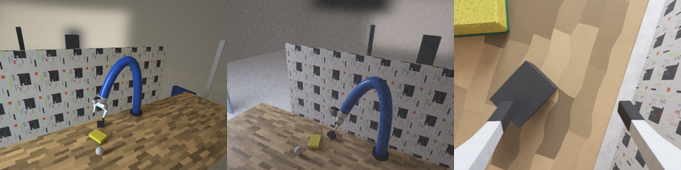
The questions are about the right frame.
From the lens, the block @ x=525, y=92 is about 12.8 centimeters away.
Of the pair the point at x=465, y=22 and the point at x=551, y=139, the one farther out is the point at x=551, y=139.
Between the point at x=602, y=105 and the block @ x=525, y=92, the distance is 7.6 centimeters.
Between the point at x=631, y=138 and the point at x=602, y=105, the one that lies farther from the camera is the point at x=631, y=138.
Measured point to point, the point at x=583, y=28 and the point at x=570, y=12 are 2.1 centimeters apart.
